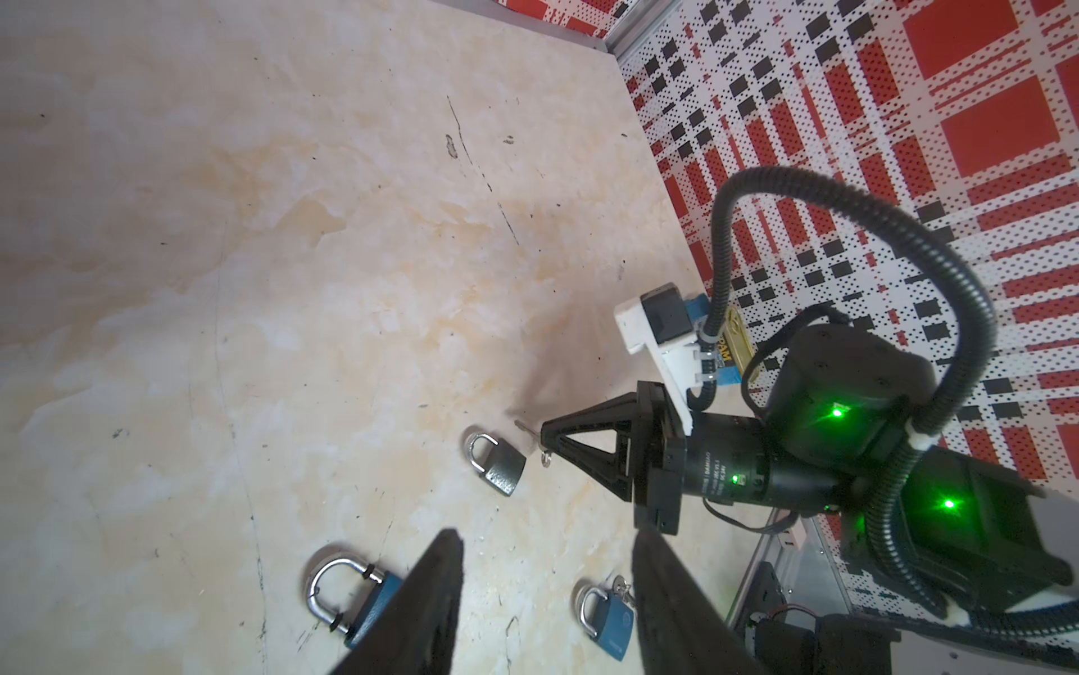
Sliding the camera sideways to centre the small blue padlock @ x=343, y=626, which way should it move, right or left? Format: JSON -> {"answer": "left"}
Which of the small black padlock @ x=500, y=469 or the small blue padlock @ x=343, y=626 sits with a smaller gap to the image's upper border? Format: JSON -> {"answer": "the small black padlock"}
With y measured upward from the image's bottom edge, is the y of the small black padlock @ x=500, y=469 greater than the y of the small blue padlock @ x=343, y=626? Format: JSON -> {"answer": "yes"}
